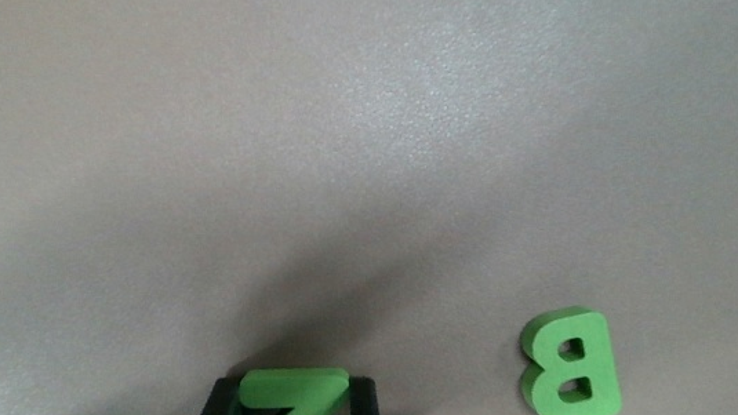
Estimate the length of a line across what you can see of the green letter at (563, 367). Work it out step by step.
True size ≈ 2.5 cm
Edge pixels: (523, 375), (613, 358)
Size in the image = √((613 - 523)² + (375 - 358)²) = 92 px
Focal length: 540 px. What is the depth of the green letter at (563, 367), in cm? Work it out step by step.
Depth = focal length × true size / size in the image = 540 × 2.5 / 92 = 14.7 cm
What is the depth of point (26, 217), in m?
0.15
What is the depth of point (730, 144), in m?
0.15
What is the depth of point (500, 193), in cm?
15.4
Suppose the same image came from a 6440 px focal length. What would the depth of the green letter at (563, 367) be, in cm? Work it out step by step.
Depth = focal length × true size / size in the image = 6440 × 2.5 / 92 = 175.0 cm
